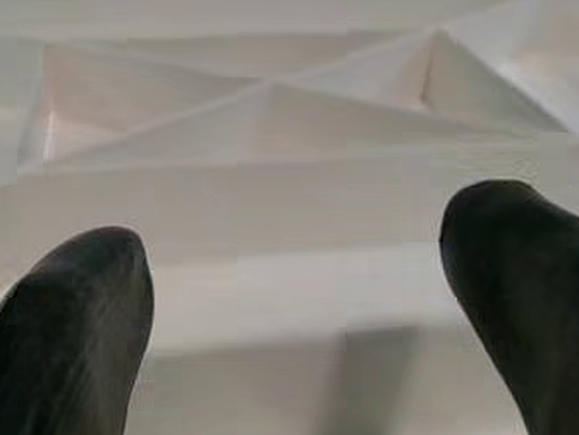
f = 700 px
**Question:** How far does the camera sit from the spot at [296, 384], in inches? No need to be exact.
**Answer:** The depth is 6 inches.

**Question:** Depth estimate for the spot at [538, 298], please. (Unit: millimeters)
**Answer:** It's 82 millimeters away.

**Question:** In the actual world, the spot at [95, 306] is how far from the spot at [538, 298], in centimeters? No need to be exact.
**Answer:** My estimate is 5 centimeters.

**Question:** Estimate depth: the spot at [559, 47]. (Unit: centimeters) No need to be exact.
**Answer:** It's roughly 35 centimeters from the lens.

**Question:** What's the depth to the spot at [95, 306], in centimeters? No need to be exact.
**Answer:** The camera is 7 centimeters from the spot at [95, 306].

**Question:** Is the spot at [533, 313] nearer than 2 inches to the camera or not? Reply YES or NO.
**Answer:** NO

